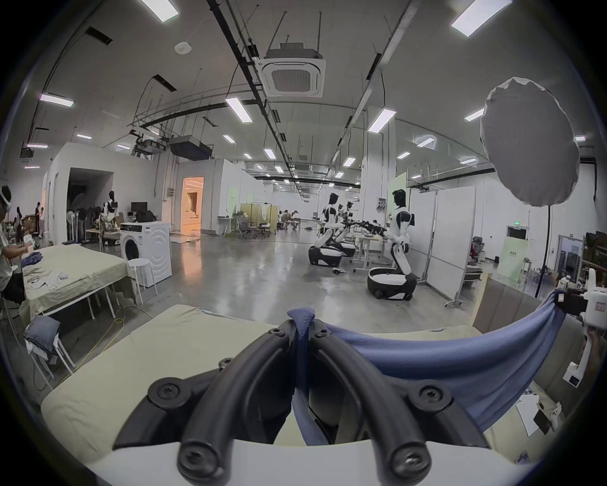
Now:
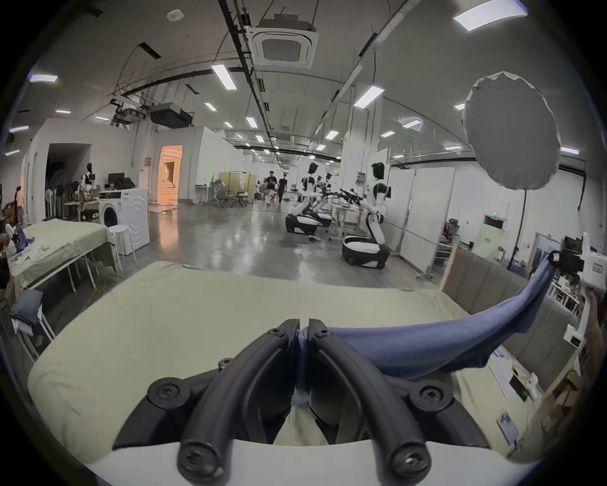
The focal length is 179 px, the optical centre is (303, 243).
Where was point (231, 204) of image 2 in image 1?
[254, 235]
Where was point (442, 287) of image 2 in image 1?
[473, 321]
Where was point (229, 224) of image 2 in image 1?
[252, 257]
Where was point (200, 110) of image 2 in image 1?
[219, 143]
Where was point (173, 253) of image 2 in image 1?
[196, 287]
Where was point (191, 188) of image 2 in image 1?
[213, 219]
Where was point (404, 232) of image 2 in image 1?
[430, 257]
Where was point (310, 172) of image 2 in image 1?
[331, 202]
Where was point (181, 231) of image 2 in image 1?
[204, 264]
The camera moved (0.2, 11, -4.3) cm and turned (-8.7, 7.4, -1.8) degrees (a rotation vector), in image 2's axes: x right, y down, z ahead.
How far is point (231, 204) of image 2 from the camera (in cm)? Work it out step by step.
Same point in image 1: (254, 235)
Lens distortion: small
With the camera's turn undone = (254, 235) rotated by (8.7, -7.4, 1.8) degrees = (228, 204)
Parallax in x = 228 - 231 = -3 px, too small to triangulate
Depth: about 653.6 cm
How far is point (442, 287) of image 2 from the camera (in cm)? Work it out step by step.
Same point in image 1: (473, 321)
Lens distortion: too large to triangulate
Depth: about 105.0 cm
